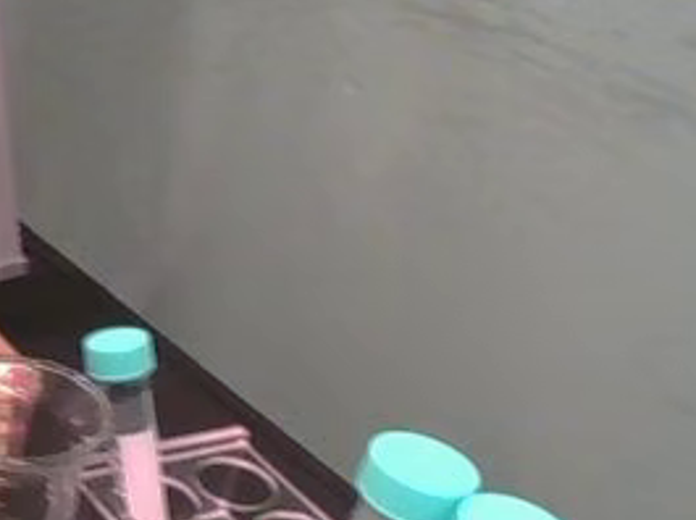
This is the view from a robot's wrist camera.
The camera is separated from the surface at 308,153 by 1.029 m.
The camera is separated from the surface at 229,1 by 1.088 m.
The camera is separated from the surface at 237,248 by 1.119 m.
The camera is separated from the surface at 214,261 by 1.147 m.
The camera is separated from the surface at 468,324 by 0.915 m.
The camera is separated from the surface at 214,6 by 1.105 m.
